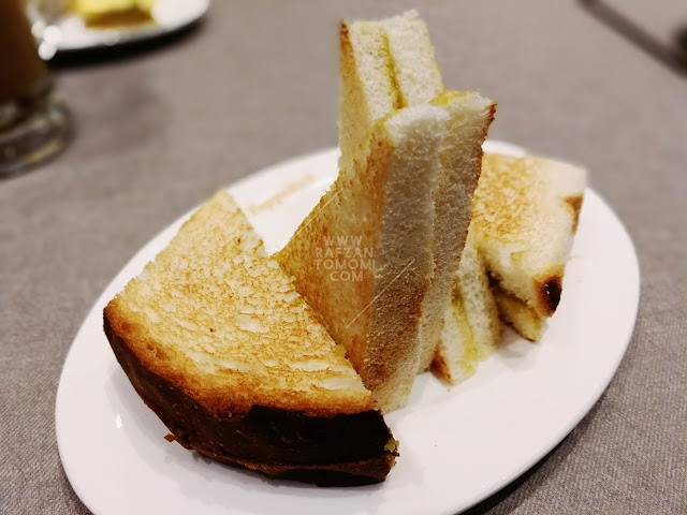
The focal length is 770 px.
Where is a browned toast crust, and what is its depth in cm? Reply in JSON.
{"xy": [267, 431], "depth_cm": 18.8}
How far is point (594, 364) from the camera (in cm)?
21.0
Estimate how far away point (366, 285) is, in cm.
19.6
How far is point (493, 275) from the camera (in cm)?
23.4
